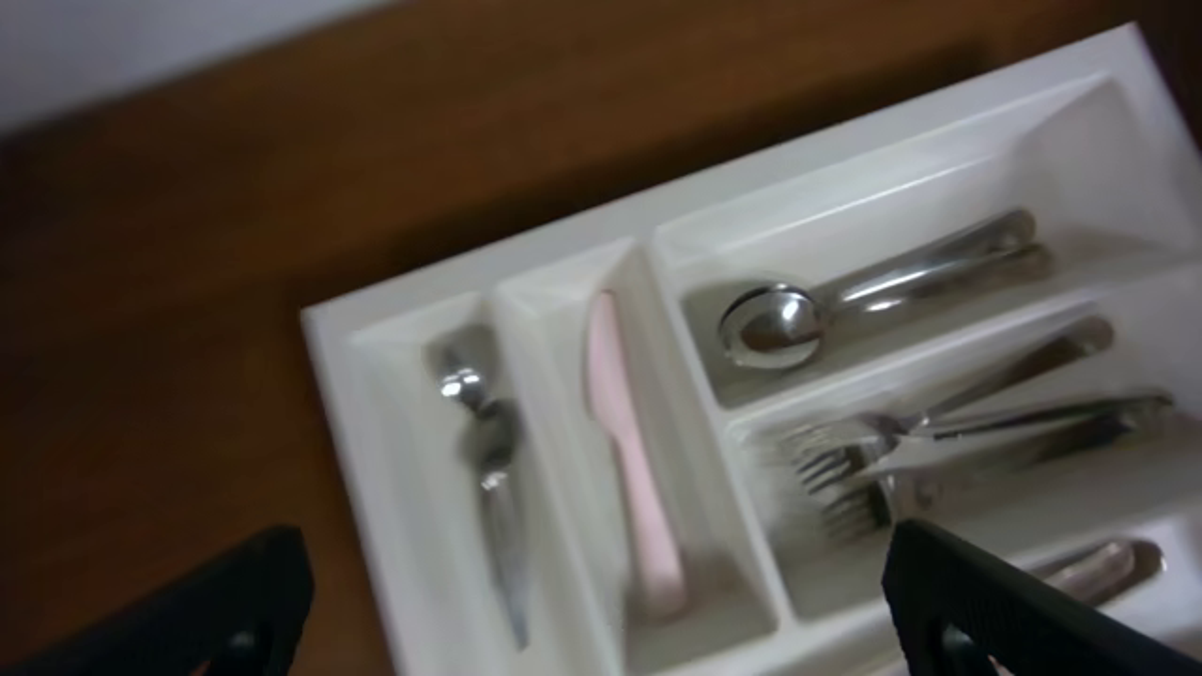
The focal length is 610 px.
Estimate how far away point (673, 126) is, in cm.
36.3
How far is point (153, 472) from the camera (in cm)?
35.8
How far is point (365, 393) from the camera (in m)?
0.308
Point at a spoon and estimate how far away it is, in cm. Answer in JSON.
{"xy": [778, 318], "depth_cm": 32.2}
